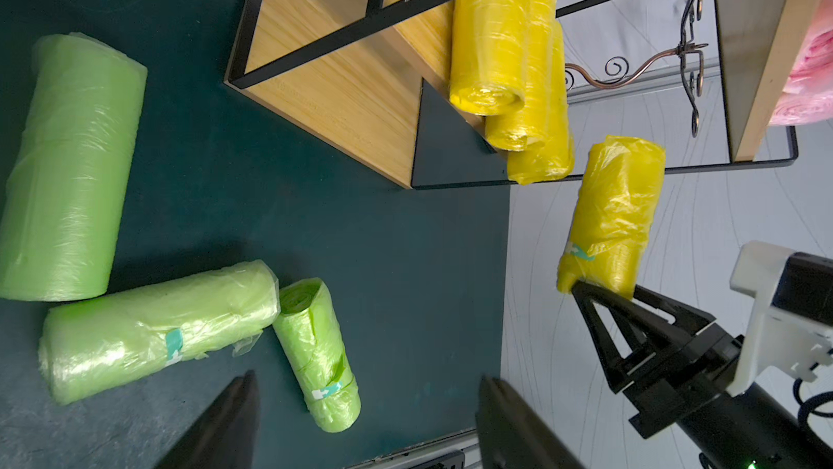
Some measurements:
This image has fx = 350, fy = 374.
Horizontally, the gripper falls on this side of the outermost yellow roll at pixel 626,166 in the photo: left
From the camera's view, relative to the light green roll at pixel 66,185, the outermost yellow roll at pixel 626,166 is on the right.
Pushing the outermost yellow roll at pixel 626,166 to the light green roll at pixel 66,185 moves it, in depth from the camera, closer
